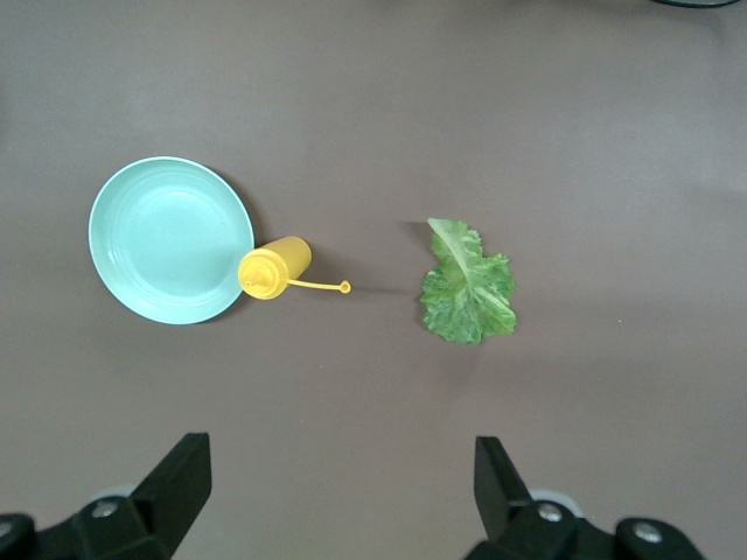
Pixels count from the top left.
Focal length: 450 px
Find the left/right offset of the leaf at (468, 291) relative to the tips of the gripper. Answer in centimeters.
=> Right by 12.4 cm
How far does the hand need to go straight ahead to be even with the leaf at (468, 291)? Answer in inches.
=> Approx. 14.8 in
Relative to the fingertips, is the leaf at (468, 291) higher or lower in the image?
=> Higher
